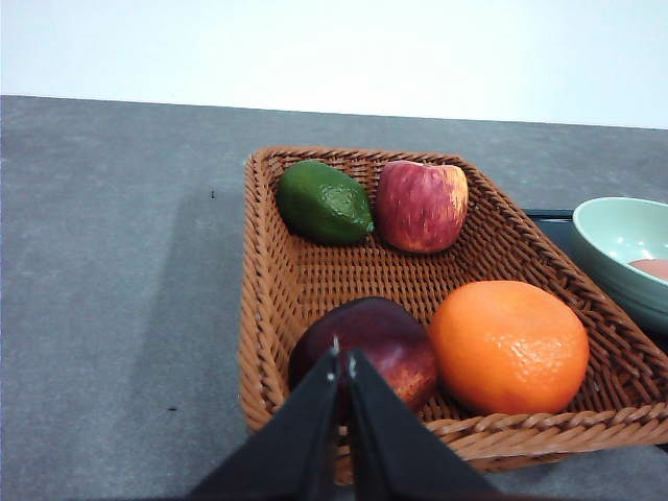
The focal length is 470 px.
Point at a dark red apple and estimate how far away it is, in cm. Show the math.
Pixel: (421, 198)
Opposite edges: (375, 203), (466, 212)
Apparent size = √((466 - 375)² + (212 - 203)²) = 91 px
Actual size ≈ 6.7 cm
Depth = focal length × actual size / apparent size = 470 × 6.7 / 91 = 34.6 cm
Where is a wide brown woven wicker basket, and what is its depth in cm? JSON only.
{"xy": [295, 279], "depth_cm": 33.1}
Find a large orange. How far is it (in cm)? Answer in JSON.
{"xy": [511, 344], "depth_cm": 21.6}
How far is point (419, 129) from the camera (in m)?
0.69
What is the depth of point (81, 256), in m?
0.35
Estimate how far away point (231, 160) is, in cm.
53.0
